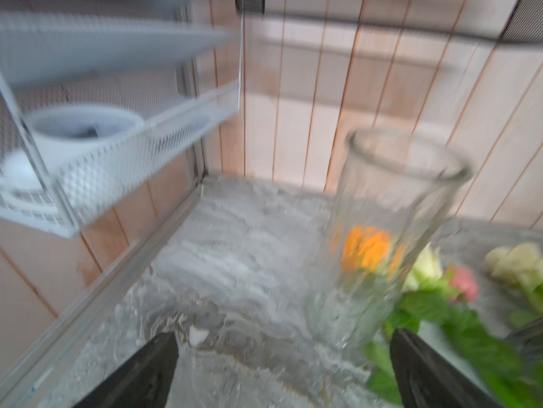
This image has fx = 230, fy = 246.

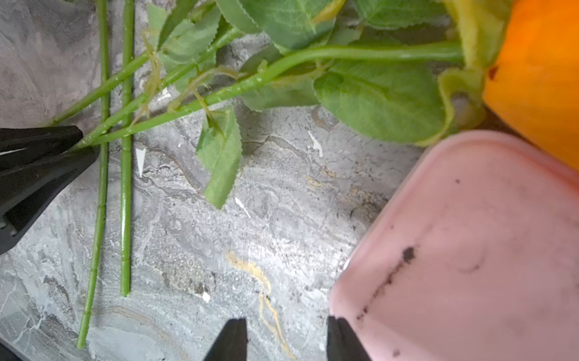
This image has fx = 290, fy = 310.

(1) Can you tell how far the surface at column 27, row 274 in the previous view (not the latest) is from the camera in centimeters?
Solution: The distance between the lens and the surface at column 27, row 274 in the previous view (not the latest) is 26.5 cm.
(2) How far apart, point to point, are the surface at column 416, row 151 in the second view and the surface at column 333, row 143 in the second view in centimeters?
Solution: Measured point to point, the surface at column 416, row 151 in the second view and the surface at column 333, row 143 in the second view are 3.6 cm apart.
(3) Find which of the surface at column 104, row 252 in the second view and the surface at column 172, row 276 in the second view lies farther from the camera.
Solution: Of the surface at column 104, row 252 in the second view and the surface at column 172, row 276 in the second view, the more remote from the camera is the surface at column 104, row 252 in the second view.
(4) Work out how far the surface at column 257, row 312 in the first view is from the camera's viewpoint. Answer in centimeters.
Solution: The camera is separated from the surface at column 257, row 312 in the first view by 25.9 cm.
